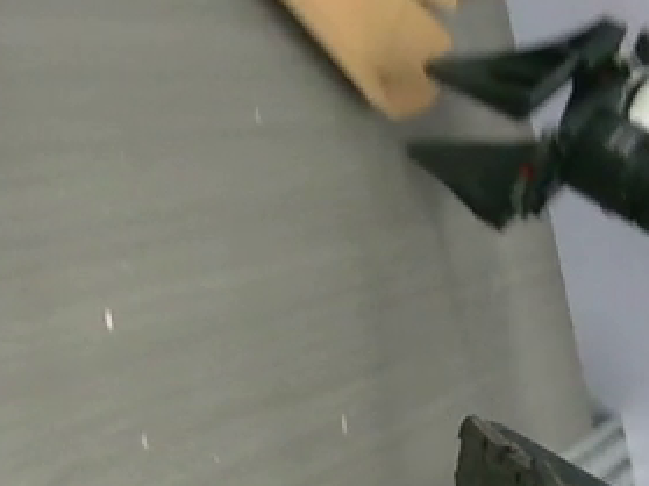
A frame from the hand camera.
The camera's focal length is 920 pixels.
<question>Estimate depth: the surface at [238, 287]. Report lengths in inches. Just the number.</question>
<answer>19.9</answer>
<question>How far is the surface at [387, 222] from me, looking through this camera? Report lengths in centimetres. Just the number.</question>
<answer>63.2</answer>
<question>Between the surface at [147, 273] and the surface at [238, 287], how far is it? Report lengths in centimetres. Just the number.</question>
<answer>6.6</answer>
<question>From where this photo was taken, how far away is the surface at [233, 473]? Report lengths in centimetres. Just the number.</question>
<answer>47.6</answer>
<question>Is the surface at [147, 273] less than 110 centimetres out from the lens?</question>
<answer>yes</answer>
